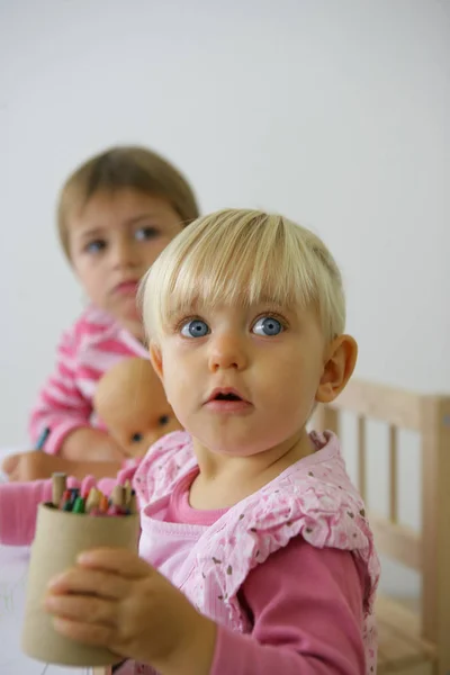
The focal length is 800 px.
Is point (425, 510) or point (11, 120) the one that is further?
point (11, 120)

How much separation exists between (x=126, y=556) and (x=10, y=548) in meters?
0.39

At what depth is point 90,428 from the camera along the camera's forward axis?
3.54 feet

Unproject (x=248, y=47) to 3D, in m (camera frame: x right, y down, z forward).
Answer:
(0.05, -0.58, 1.61)

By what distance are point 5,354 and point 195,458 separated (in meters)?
1.08

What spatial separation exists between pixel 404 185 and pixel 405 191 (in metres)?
0.01

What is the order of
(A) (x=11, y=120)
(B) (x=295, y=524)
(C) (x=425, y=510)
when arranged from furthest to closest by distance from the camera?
(A) (x=11, y=120), (C) (x=425, y=510), (B) (x=295, y=524)

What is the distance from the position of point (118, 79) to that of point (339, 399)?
0.83 meters

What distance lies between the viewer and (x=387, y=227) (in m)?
1.71

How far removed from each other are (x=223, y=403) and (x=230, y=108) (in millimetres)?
1204

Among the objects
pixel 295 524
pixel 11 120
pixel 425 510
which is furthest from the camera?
pixel 11 120

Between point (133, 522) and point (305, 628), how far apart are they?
13 centimetres

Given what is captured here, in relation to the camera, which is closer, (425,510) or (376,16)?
(425,510)

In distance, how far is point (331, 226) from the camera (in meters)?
1.71

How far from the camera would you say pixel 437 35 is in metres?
1.64

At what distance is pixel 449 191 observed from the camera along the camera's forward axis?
5.64 ft

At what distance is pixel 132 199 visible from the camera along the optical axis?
40.9 inches

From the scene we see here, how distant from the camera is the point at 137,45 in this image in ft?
5.24

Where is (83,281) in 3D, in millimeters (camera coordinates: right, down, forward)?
(-199, -79, 1128)

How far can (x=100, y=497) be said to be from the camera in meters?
0.44

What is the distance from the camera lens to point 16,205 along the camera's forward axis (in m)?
1.64

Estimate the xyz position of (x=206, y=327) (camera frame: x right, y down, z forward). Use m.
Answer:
(-0.01, -0.01, 0.59)

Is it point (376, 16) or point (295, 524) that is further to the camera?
point (376, 16)
